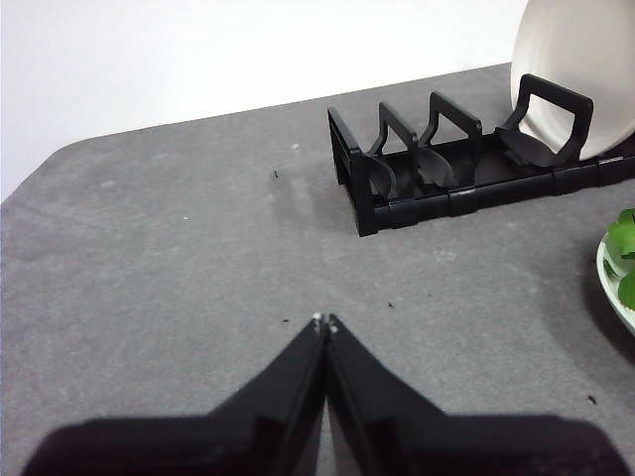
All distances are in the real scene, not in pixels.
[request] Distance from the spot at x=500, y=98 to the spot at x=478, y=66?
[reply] They're about 19.0 cm apart.
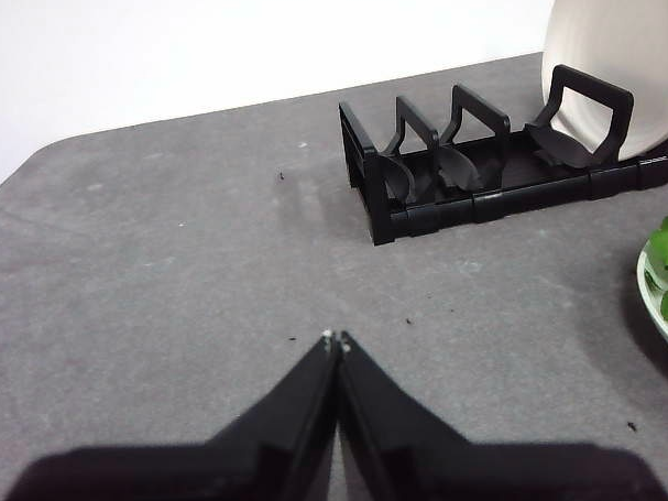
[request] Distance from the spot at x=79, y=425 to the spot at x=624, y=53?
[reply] They're about 49.1 cm apart.
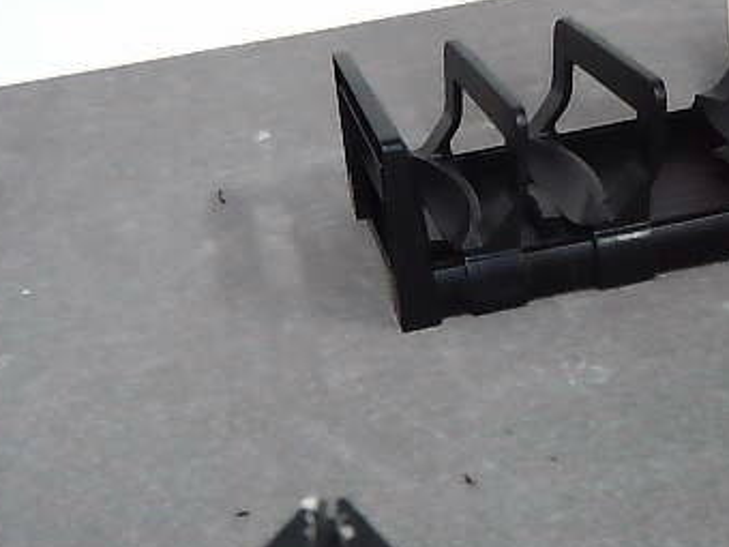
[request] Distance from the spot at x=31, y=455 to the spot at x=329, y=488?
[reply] They're about 11.6 cm apart.
